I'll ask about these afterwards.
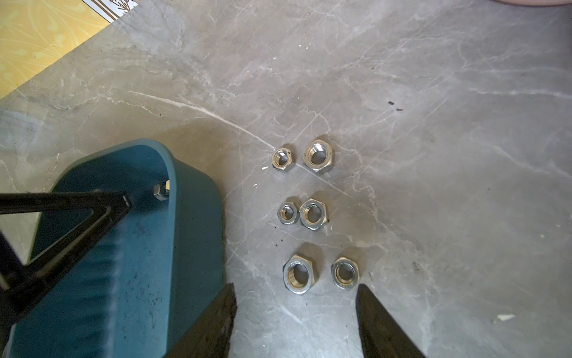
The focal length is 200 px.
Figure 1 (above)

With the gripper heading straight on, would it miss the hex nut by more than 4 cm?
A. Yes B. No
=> B. No
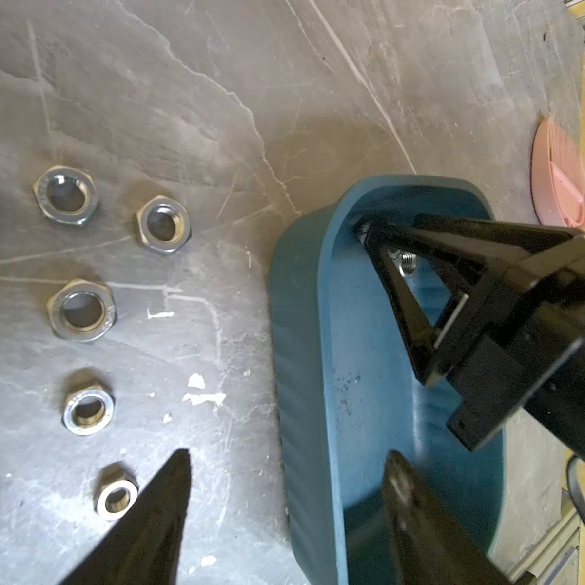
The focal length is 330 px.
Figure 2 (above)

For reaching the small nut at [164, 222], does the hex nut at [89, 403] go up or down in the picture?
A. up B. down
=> A. up
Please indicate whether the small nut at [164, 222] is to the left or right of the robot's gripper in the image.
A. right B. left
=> B. left
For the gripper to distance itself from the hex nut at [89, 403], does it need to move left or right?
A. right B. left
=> A. right
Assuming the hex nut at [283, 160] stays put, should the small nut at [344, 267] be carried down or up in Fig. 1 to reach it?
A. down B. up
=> B. up
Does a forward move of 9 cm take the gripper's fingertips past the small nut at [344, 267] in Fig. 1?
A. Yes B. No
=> A. Yes
